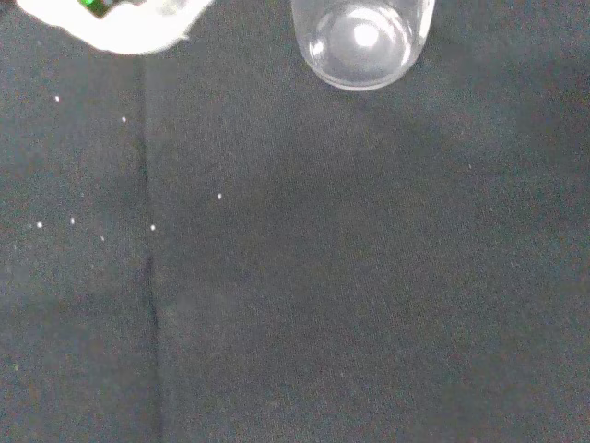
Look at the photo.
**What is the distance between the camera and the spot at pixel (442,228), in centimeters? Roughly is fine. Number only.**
20

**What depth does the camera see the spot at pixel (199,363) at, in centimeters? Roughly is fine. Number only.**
19

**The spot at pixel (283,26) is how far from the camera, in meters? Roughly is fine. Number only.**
0.23

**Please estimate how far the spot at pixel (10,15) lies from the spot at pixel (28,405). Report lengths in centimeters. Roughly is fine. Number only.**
16

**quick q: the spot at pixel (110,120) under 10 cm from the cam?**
No.

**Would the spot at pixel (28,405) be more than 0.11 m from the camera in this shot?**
Yes.

